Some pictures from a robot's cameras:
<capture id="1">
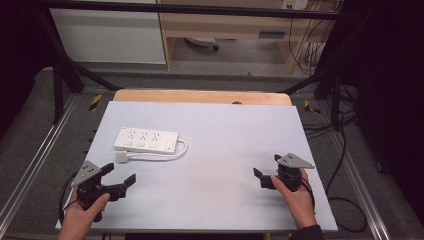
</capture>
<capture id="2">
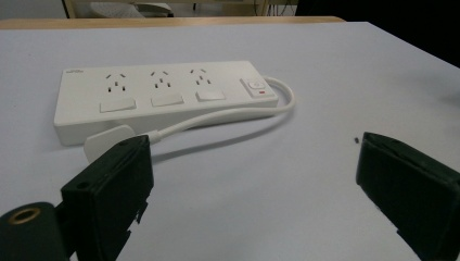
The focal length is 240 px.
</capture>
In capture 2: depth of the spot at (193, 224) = 17 cm
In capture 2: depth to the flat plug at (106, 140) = 17 cm
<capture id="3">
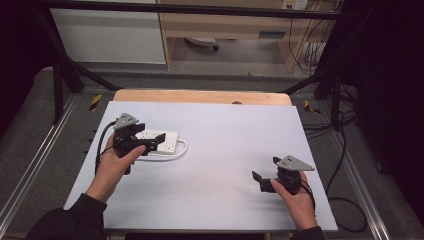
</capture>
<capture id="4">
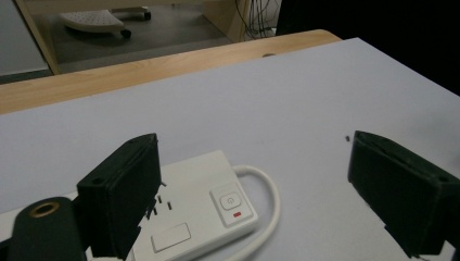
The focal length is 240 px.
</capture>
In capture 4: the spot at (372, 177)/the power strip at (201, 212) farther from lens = the power strip at (201, 212)
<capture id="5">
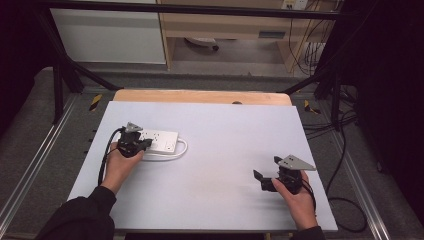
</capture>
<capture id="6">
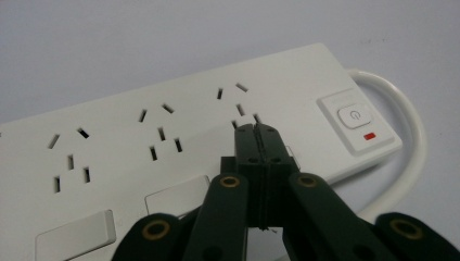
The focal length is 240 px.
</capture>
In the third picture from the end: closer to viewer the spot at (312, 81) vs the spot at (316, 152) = the spot at (316, 152)
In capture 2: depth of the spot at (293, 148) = 24 cm
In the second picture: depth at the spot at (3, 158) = 19 cm
